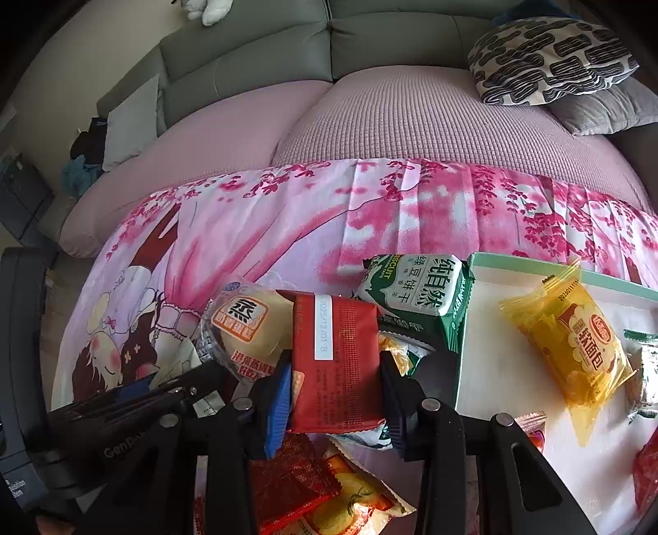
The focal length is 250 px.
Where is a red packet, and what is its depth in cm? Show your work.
Position in the image: (334, 331)
Endpoints: (292, 363), (378, 364)
Size in pixels = sqrt((378 - 292)^2 + (364 - 363)^2) = 86 px
Physical size: about 3.7 cm
Depth = focal length * physical size / size in pixels = 250 * 3.7 / 86 = 10.8 cm
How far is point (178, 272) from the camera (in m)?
0.232
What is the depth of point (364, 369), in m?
0.105
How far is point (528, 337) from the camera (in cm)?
12.4
